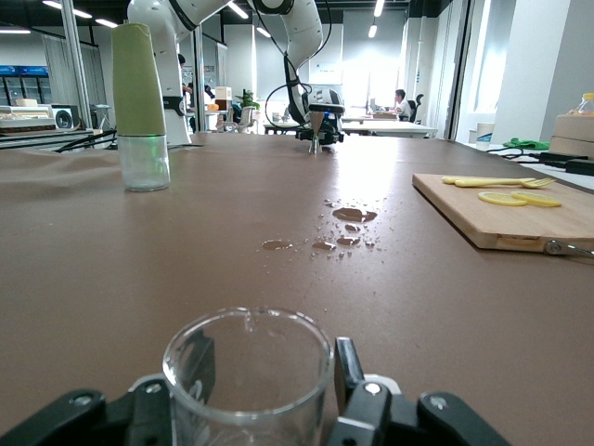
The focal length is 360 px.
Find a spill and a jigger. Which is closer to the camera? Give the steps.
Spill: at (351, 214), depth ≈ 45.7 cm
Jigger: at (316, 116), depth ≈ 104.6 cm
Depths: 45.7 < 104.6
Answer: spill
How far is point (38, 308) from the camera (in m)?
0.230
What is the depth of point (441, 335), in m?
0.213
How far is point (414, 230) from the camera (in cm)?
40.1
